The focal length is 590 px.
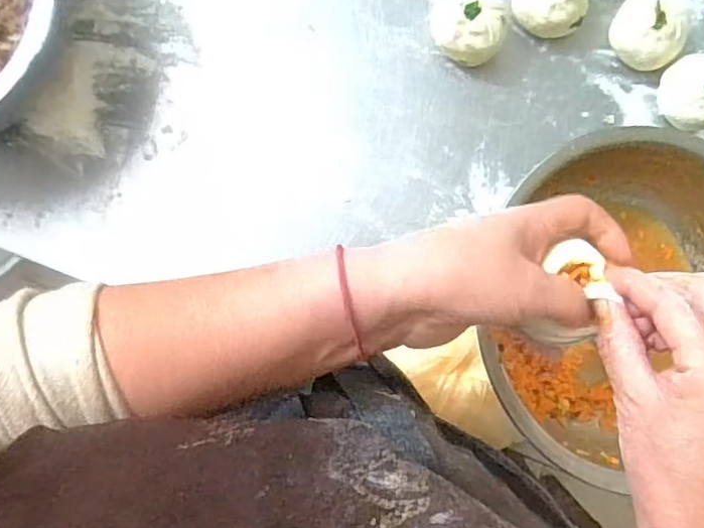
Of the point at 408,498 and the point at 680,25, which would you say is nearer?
the point at 408,498

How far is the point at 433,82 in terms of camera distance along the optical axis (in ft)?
1.577

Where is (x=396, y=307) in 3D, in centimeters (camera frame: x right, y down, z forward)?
(2.0, 1.9, 25.8)

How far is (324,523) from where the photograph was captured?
0.185 m

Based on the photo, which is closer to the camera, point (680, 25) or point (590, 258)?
point (590, 258)

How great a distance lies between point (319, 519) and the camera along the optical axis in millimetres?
185

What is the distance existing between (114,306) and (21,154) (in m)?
0.273

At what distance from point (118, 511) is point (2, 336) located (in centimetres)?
12.1

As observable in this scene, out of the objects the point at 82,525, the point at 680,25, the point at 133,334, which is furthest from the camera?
the point at 680,25

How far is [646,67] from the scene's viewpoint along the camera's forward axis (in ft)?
1.514

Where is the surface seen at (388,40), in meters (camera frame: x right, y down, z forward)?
(0.032, -0.186, 0.486)

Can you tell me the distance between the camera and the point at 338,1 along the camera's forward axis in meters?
0.490

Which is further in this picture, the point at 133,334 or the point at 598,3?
the point at 598,3

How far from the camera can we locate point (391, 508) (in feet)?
0.672

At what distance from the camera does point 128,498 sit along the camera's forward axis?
0.176 m

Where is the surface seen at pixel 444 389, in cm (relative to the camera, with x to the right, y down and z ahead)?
(7.0, 9.2, 42.9)

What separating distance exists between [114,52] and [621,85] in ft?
1.356

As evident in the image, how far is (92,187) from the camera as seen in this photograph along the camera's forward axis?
478 millimetres

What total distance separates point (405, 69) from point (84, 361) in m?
0.344

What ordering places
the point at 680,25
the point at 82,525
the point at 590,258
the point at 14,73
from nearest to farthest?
the point at 82,525, the point at 590,258, the point at 14,73, the point at 680,25

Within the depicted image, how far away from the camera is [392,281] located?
25.5 cm

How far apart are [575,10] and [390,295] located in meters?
0.325

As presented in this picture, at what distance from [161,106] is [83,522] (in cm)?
38.1
